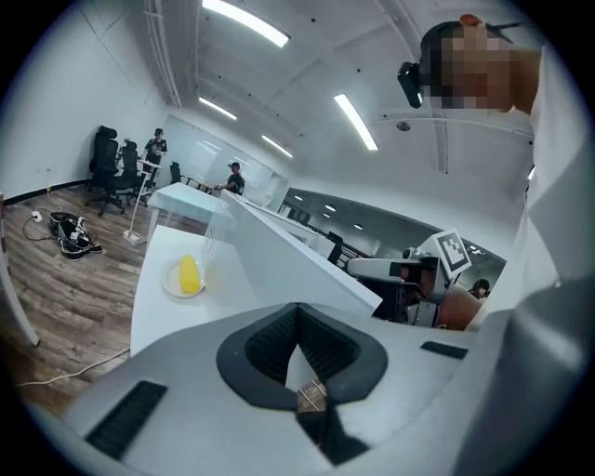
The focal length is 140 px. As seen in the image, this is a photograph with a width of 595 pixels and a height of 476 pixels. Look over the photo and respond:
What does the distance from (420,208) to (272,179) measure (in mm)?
5231

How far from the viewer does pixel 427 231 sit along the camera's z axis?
4.248 meters

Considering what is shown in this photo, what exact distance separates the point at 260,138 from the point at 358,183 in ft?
13.306

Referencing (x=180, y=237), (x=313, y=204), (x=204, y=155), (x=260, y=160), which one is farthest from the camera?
(x=313, y=204)

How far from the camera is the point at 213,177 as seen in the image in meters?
4.405

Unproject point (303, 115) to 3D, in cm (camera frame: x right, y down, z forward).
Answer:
(21.4, -349.6, 336.9)

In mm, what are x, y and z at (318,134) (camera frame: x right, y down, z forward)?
(704, -3212, 3874)

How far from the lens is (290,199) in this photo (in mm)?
6185

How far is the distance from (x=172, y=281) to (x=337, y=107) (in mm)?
4115

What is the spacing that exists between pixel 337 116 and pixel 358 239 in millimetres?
4549

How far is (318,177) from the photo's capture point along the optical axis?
4.819 metres

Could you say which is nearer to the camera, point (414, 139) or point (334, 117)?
point (414, 139)

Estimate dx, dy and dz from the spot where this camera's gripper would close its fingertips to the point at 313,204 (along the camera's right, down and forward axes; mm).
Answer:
(763, -1435, 5959)

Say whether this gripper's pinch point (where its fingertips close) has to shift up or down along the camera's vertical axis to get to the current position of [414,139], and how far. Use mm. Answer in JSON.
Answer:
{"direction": "up", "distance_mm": 2096}

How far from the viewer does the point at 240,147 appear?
4513 mm

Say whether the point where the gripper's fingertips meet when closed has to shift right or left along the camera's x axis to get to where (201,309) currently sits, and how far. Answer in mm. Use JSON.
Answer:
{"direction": "left", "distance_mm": 232}

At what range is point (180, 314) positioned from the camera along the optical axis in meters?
0.226

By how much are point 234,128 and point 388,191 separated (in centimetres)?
541.0

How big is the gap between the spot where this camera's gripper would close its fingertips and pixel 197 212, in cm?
141.0

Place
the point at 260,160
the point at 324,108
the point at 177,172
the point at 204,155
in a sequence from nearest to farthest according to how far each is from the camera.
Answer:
1. the point at 324,108
2. the point at 177,172
3. the point at 204,155
4. the point at 260,160

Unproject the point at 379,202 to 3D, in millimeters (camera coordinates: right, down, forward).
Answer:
(2057, -819, 3121)

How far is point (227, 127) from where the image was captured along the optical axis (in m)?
3.995

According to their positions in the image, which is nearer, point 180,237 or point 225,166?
point 180,237

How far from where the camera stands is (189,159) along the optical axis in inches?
146.88

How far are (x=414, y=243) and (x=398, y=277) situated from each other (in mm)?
6351

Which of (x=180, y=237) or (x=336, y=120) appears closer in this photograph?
(x=180, y=237)

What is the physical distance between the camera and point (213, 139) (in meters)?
3.931
